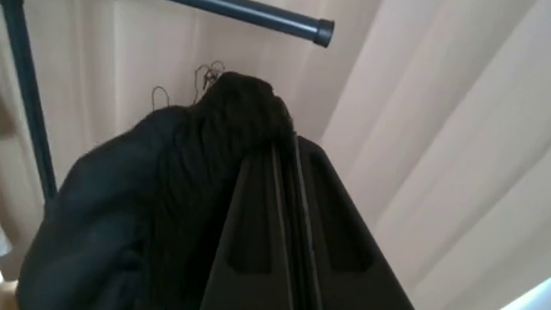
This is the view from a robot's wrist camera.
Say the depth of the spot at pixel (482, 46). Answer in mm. 635 millimetres
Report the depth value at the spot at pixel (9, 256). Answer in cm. 117.7 centimetres
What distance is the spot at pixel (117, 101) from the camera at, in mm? 738 millimetres
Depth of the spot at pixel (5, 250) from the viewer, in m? 1.019 metres
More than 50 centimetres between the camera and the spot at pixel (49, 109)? yes
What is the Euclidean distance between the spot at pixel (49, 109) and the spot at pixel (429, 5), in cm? 70.9 centimetres
